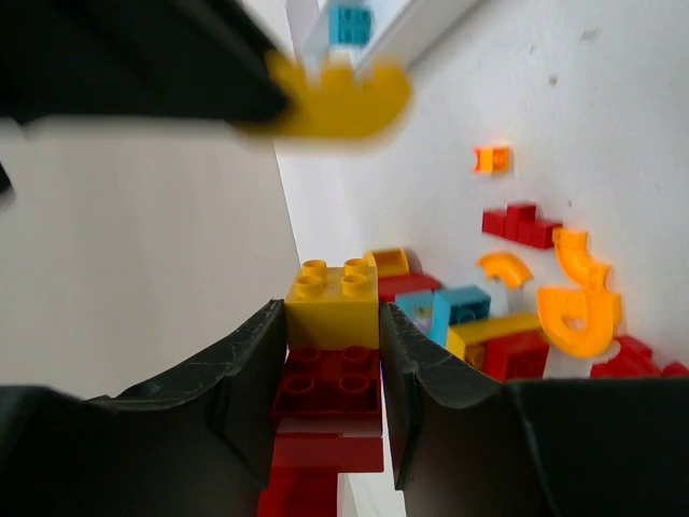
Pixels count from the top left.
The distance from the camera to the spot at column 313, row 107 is five inches.
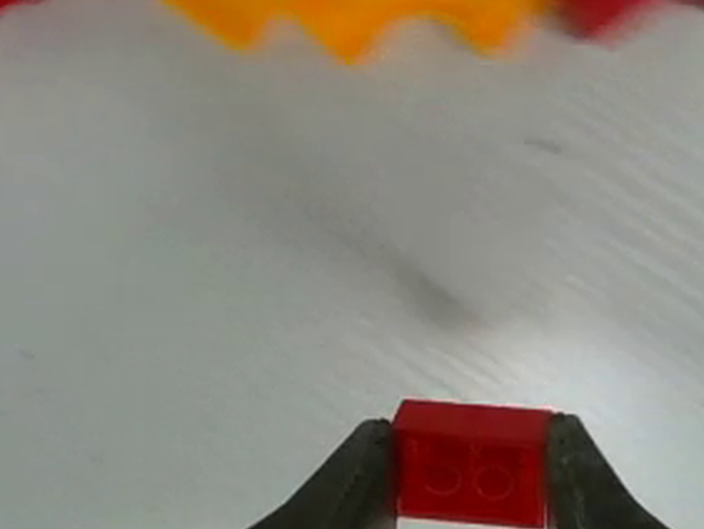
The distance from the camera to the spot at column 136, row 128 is seven inches.
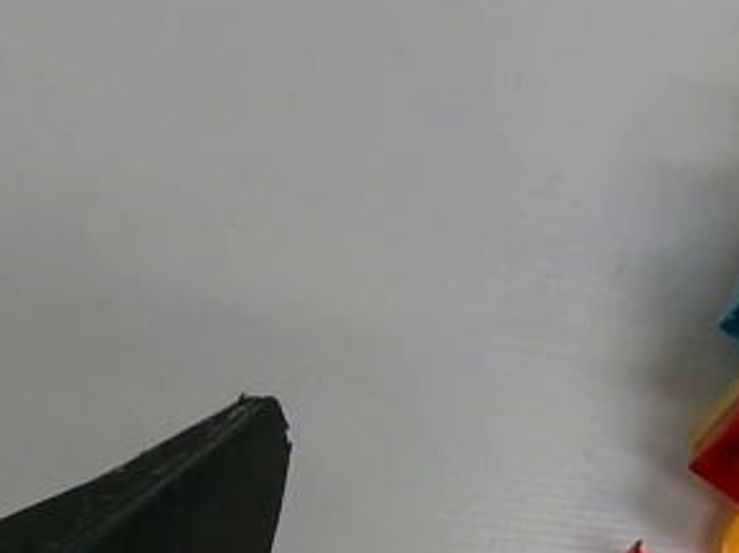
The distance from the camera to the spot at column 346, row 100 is fourteen inches.
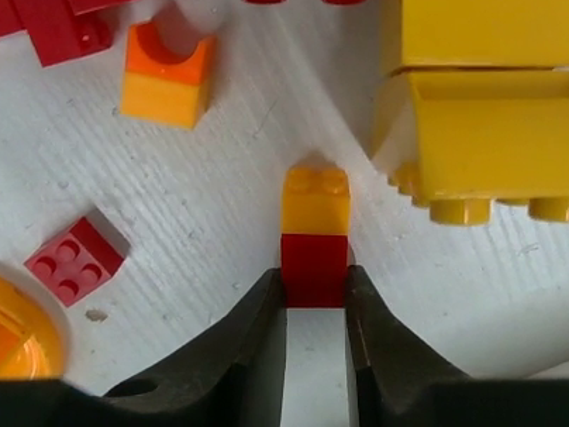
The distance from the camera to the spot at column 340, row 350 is four inches.
